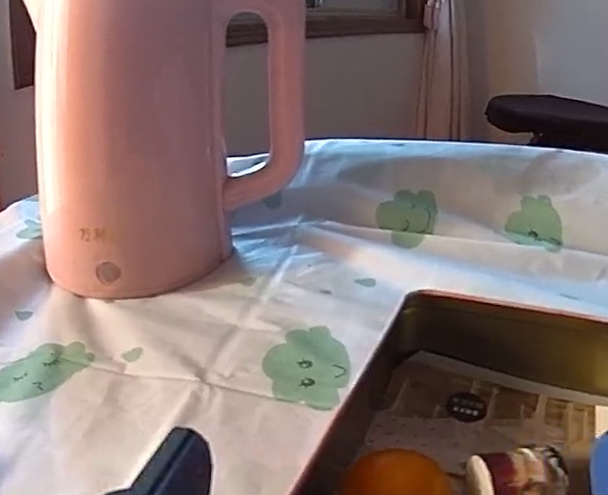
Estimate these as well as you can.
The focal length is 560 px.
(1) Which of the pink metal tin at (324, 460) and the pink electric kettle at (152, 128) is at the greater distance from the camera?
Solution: pink electric kettle
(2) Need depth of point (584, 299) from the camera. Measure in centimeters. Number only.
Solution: 31.4
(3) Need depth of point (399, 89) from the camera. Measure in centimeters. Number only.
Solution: 221.3
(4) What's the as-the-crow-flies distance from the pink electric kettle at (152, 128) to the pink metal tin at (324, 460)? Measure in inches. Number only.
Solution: 9.3
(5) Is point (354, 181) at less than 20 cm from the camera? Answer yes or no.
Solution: no
